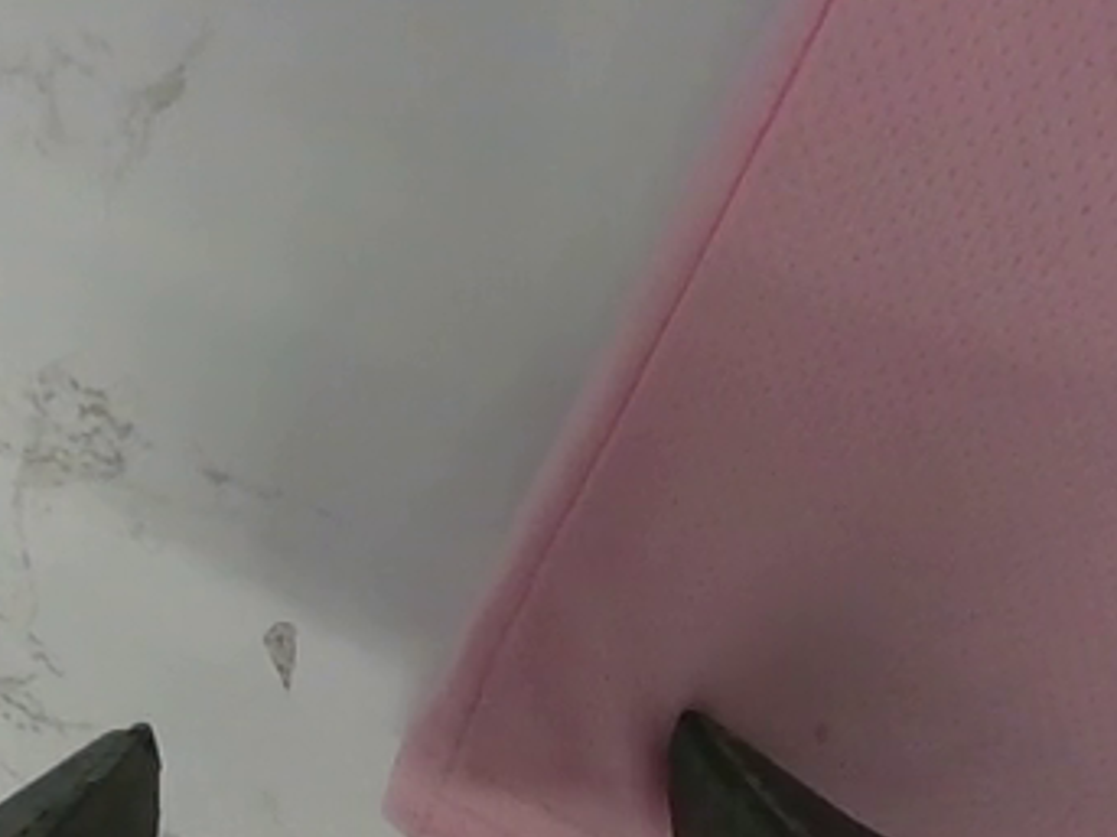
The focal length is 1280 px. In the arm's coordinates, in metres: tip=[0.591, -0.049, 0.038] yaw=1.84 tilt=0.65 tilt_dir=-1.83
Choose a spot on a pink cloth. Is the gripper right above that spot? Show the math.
Pink cloth: pixel (1004, 470)
Going straight down, the gripper lands at: (493, 667)
Gap right in the image ≈ 0.052 m
Gap up in the image ≈ 0.042 m
Image right, in the arm's axes = (cos(yaw), sin(yaw)) = (cos(1.84), sin(1.84)) = (-0.266, 0.964)
Image up, in the arm's axes = (-sin(yaw), cos(yaw)) = (-0.964, -0.266)
Move = gap right * image right + gap up * image up = 0.052 * (-0.266, 0.964) + 0.042 * (-0.964, -0.266) = (-0.054, 0.039) m
Target = tip + move = (0.591, -0.049) + (-0.054, 0.039) = (0.537, -0.010) m
Length of the move = sqrt((-0.054)^2 + 0.039^2) = 0.067 m
Lined up (within 0.02 m)? 0.067 >= 0.02, so no
